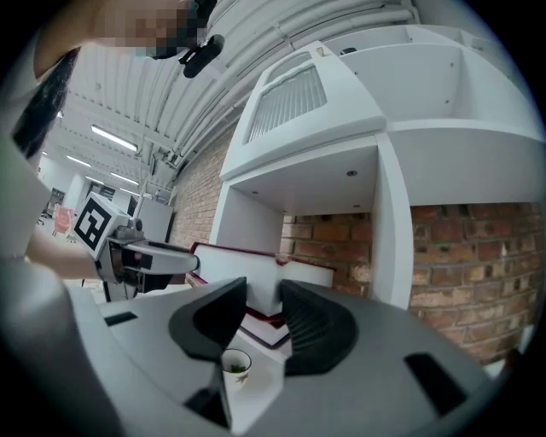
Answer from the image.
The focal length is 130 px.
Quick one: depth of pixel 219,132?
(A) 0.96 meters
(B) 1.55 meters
B
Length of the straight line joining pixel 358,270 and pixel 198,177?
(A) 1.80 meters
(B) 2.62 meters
A
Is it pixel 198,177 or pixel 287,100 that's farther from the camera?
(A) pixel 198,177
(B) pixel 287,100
A
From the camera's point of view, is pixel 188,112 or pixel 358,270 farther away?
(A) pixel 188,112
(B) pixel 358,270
A
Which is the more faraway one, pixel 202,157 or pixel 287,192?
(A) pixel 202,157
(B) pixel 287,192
A
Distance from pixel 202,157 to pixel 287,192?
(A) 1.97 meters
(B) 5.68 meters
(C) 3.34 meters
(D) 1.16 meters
A
